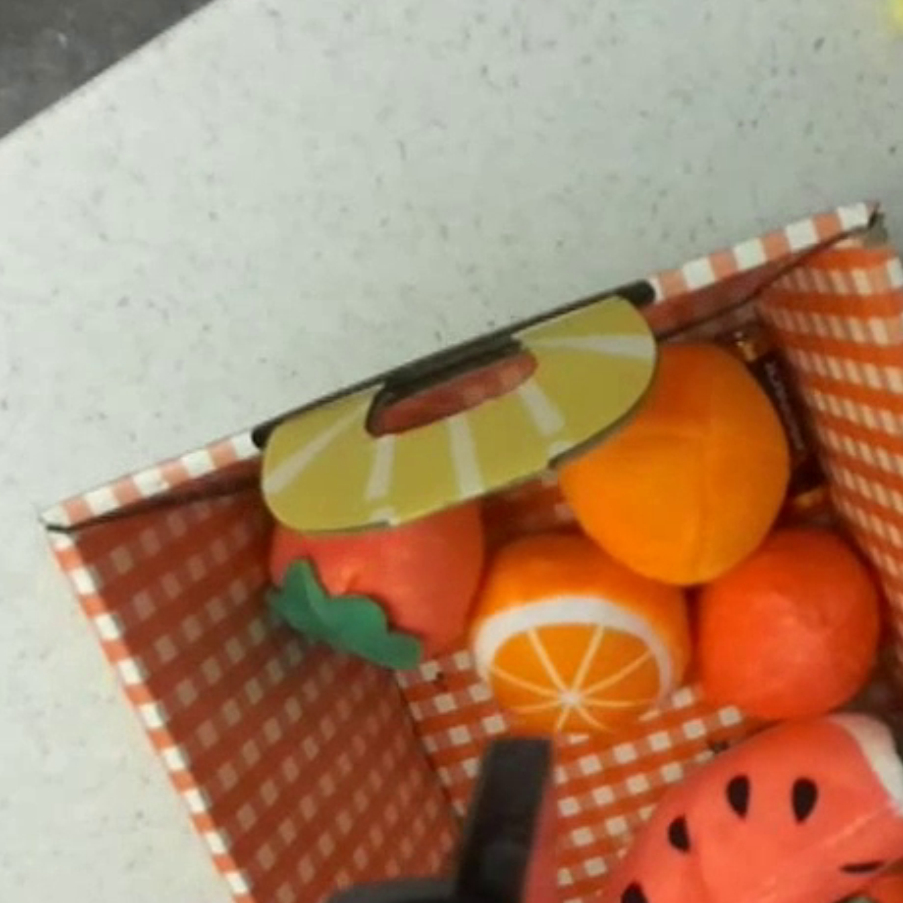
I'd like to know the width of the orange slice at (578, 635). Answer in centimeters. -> 5cm
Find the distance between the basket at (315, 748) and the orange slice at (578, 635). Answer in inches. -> 3in
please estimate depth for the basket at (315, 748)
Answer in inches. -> 14in
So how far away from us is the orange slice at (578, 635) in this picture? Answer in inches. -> 14in
